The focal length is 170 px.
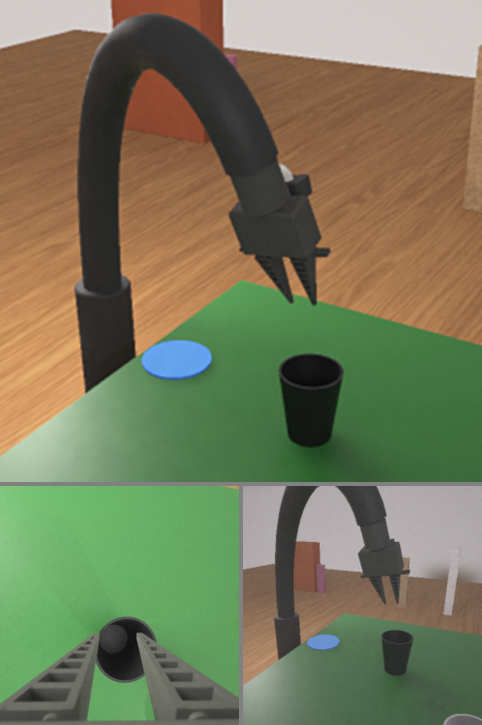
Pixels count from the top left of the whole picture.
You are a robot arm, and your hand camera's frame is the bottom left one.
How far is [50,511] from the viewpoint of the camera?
0.275m

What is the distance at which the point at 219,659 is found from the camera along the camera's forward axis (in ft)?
1.072

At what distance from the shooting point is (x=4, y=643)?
250 mm

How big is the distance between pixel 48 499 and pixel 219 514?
13.09 inches

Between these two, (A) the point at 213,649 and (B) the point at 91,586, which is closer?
(B) the point at 91,586

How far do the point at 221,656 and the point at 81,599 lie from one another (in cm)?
28.8

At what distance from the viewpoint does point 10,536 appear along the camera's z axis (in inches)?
10.24

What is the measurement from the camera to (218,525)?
344mm

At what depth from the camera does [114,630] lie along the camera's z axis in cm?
28.3

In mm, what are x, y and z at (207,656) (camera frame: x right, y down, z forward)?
(167, 97, 321)

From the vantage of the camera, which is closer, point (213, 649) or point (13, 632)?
point (13, 632)

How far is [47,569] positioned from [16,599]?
0.067m

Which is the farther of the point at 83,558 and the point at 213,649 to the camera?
the point at 213,649

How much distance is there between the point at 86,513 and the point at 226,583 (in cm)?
30.4

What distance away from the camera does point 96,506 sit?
0.292 metres

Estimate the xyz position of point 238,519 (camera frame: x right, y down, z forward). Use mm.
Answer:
(252, -184, 356)

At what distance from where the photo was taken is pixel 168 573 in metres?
0.315
